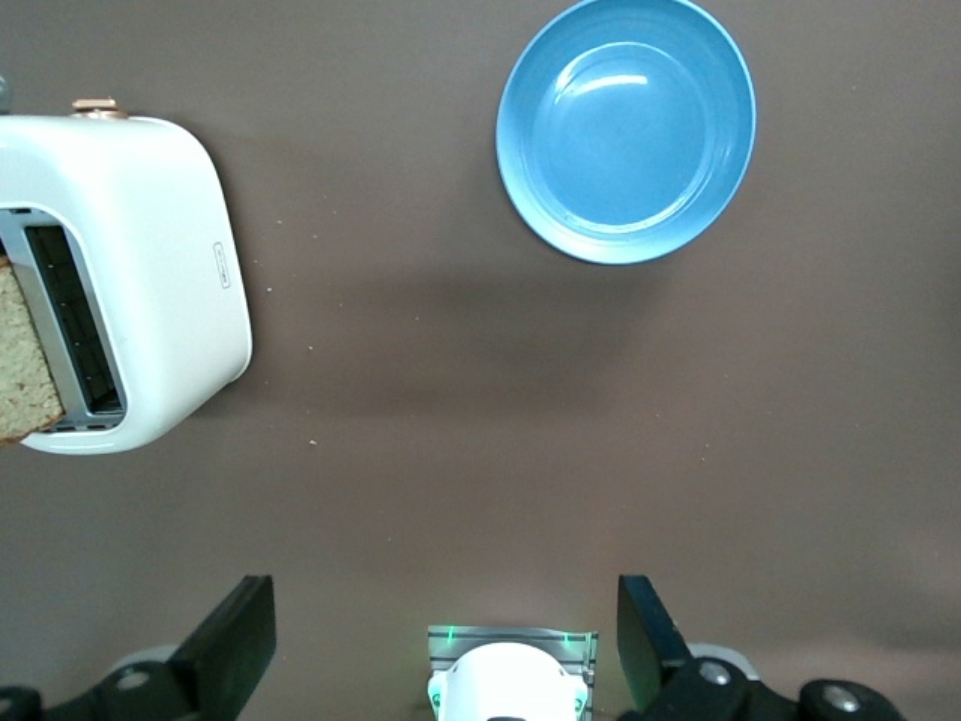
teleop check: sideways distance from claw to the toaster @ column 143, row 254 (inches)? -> 8.5 in to the left, approximately.
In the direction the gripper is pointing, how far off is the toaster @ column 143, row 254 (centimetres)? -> About 22.6 cm, forward only.
